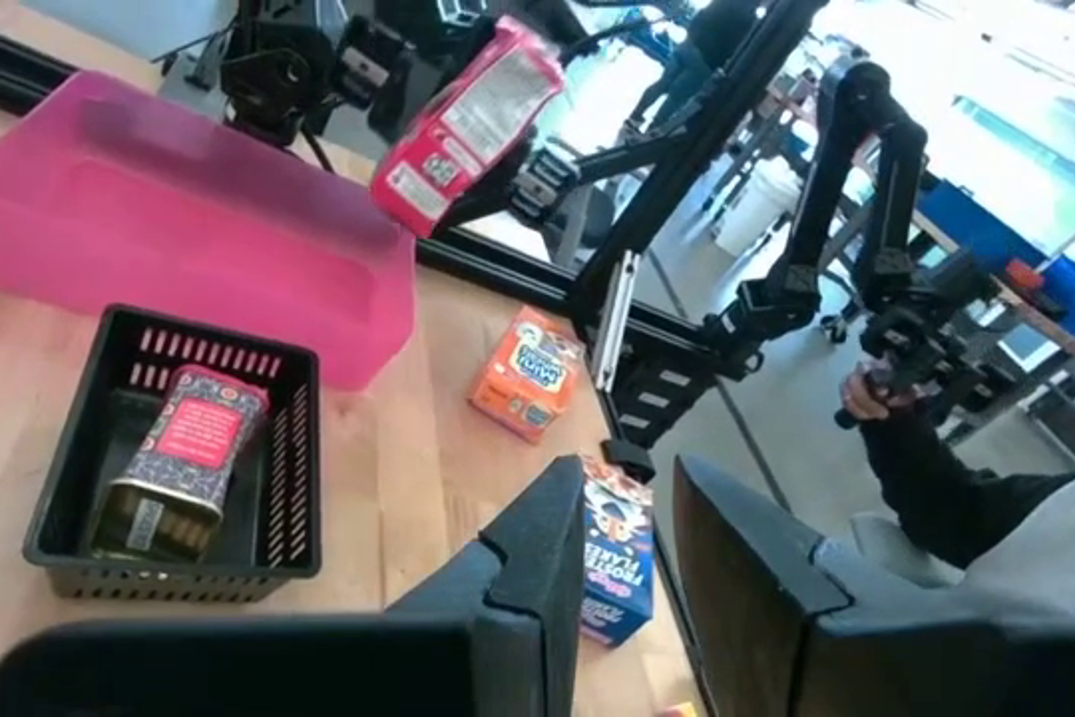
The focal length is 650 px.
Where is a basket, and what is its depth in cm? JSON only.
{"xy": [265, 548], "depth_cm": 33.9}
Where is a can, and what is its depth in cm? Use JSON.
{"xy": [158, 516], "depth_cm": 28.0}
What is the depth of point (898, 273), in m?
0.670
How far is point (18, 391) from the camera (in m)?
0.332
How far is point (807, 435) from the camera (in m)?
3.026
